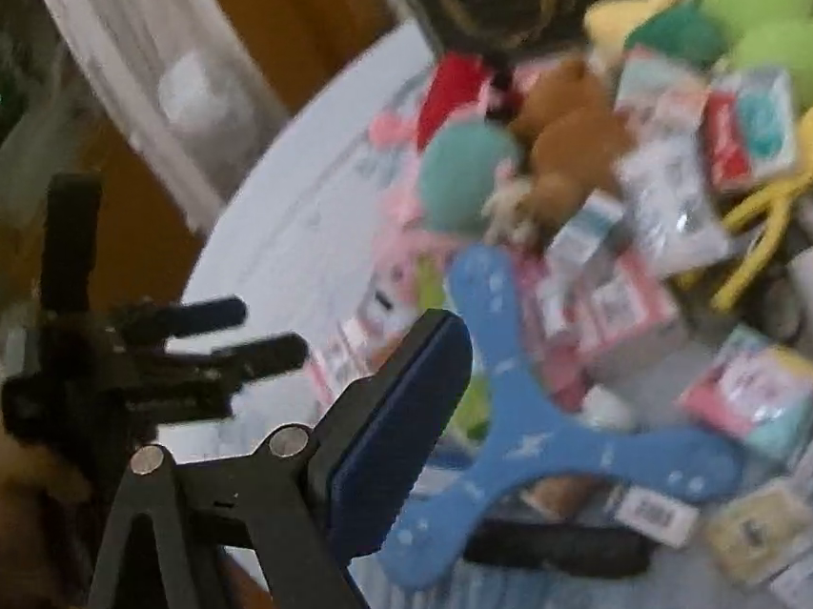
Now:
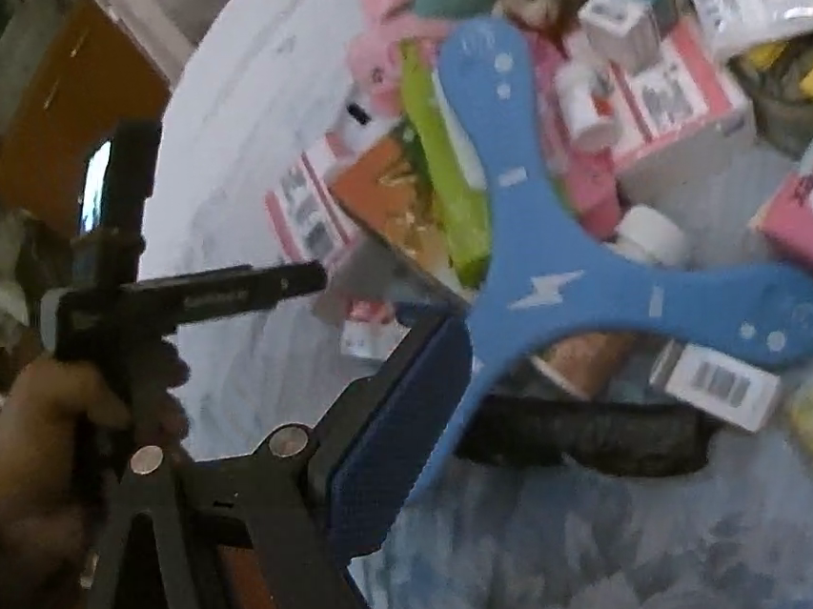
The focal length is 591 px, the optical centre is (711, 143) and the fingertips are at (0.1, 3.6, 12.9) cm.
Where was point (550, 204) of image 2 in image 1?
[531, 385]
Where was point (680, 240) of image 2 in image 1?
[625, 412]
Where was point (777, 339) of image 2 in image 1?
[697, 482]
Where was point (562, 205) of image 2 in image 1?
[540, 386]
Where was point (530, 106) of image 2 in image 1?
[516, 313]
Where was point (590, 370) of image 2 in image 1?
[561, 501]
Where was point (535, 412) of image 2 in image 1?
[520, 531]
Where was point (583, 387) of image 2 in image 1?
[556, 512]
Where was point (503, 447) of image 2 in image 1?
[497, 555]
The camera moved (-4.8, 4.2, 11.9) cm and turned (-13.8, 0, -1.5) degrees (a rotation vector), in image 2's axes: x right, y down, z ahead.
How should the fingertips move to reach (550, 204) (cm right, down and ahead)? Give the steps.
Same point in image 1: (531, 385)
Lens distortion: too large to triangulate
Depth ~ 29.1 cm
Right of the camera ~ -8.2 cm
Down from the camera ~ 3.1 cm
Offset = (right, down, depth) - fingertips = (-8.2, 3.1, 29.1) - (0.1, 3.6, 12.9) = (-8.3, -0.5, 16.2) cm
Is that point where the fingertips would close? no
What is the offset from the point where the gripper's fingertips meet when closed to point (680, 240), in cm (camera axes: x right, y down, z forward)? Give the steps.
Same point in image 1: (625, 412)
Lens distortion: too large to triangulate
Depth ~ 31.1 cm
Right of the camera = (x - centre x) * depth / focal length = (680 - 711) * 31.1 / 591 = -1.6 cm
Down from the camera = (y - centre y) * depth / focal length = (240 - 143) * 31.1 / 591 = 5.1 cm
Offset = (right, down, depth) - fingertips = (-1.6, 5.1, 31.1) - (0.1, 3.6, 12.9) = (-1.7, 1.5, 18.2) cm
Is that point where the fingertips would close? no
